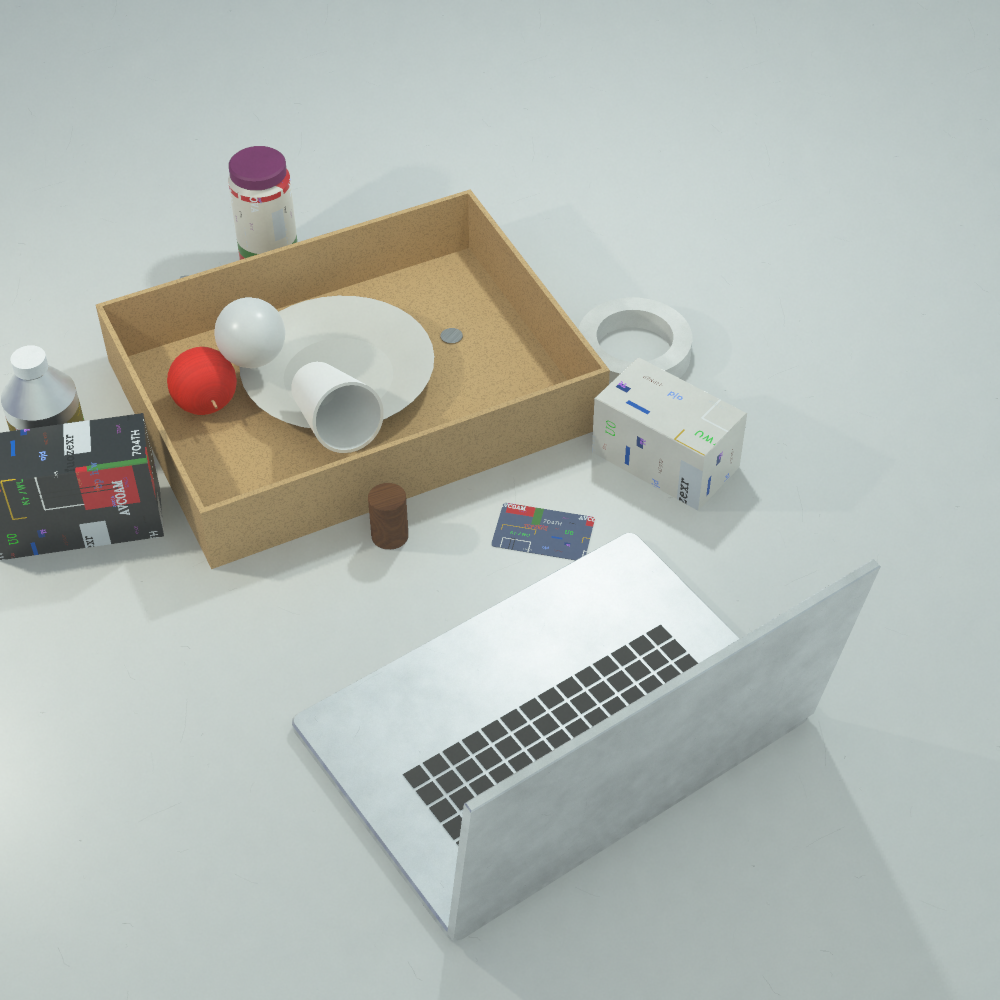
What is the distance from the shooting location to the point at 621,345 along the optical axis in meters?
1.745

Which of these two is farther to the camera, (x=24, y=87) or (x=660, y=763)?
(x=24, y=87)

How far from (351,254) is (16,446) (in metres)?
0.424

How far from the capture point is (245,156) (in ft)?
5.664

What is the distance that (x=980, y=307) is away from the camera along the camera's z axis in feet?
5.842

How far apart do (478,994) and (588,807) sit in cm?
16.3

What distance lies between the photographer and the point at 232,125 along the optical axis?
6.541 ft

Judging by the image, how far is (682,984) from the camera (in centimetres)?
128.4

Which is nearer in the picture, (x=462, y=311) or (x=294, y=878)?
(x=294, y=878)

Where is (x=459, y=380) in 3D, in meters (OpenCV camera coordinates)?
(-0.040, -0.117, 1.708)

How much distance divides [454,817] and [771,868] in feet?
0.817

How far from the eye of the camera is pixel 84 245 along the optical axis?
1.852 meters

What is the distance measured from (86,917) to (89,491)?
0.381 metres

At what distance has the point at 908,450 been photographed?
1646 mm

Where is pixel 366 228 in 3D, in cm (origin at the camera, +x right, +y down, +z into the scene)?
(-13.5, -27.4, 175.9)

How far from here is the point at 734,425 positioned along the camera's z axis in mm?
1568

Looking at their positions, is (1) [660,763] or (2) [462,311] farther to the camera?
(2) [462,311]
